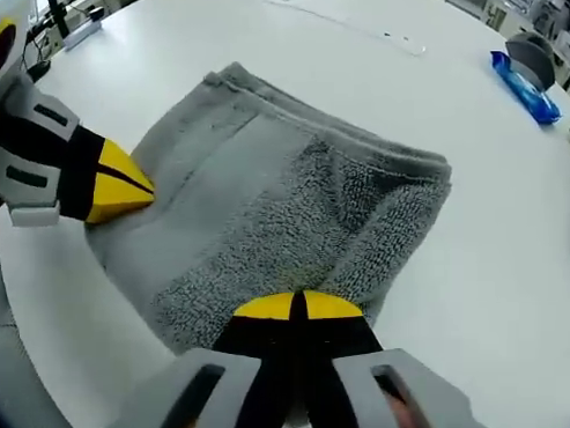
Comparing point (393, 358) and point (346, 303), the smaller distance from the camera belongs to point (393, 358).
Point (362, 167) sits 4.5 inches from the camera.
Point (457, 307) sits 5.0 inches from the camera.
The camera sees point (164, 235) at a depth of 5.3 inches.
A straight line from point (164, 235) to point (273, 145) would be 3.4 inches long.
